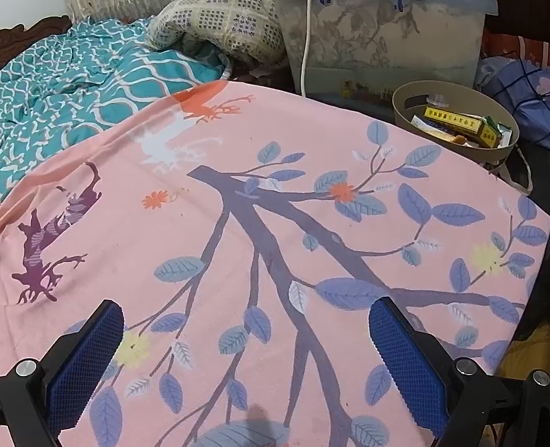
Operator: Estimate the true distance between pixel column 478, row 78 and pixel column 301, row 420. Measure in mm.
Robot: 818 millimetres or so.
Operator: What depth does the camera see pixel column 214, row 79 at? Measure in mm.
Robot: Looks like 692 millimetres.
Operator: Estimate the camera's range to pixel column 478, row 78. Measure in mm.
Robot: 593 millimetres from the camera.
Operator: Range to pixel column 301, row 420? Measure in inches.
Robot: Depth: 6.4 inches.
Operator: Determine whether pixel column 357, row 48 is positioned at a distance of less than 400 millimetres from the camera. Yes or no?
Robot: no
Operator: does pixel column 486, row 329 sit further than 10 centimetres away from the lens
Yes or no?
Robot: yes
